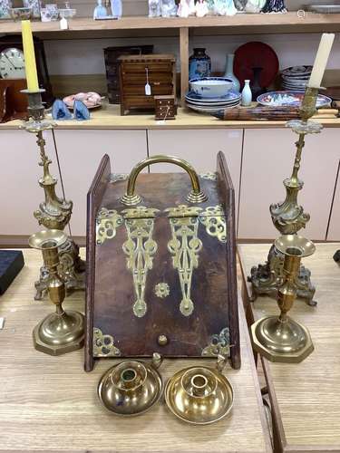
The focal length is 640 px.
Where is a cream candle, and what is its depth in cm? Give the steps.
Pixel: (29, 57)
Opposite edges: (25, 21), (34, 91)
Size in the image = √((34 − 25)² + (91 − 21)²) = 71 px
Actual size ≈ 16.2 cm
Distance from the camera = focal length × actual size / size in the image = 640 × 16.2 / 71 = 146.0 cm
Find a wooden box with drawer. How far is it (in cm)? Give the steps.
Pixel: (143, 76)
Opposite edges: (121, 103), (173, 55)
Size in the image = √((173 − 121)² + (103 − 55)²) = 71 px
Actual size ≈ 31.6 cm
Distance from the camera = focal length × actual size / size in the image = 640 × 31.6 / 71 = 284.8 cm
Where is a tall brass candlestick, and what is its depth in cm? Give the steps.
Pixel: (288, 214)
Opposite edges: (276, 295), (308, 87)
Size in the image = √((308 − 276)² + (295 − 87)²) = 210 px
Actual size ≈ 52.2 cm
Distance from the camera = focal length × actual size / size in the image = 640 × 52.2 / 210 = 159.1 cm
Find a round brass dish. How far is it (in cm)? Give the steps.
Pixel: (199, 395)
Opposite edges: (165, 391), (233, 399)
Size in the image = √((233 − 165)² + (399 − 391)²) = 68 px
Actual size ≈ 14.4 cm
Distance from the camera = focal length × actual size / size in the image = 640 × 14.4 / 68 = 135.5 cm
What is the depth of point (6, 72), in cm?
299.1
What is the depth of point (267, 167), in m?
2.847
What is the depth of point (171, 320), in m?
1.462
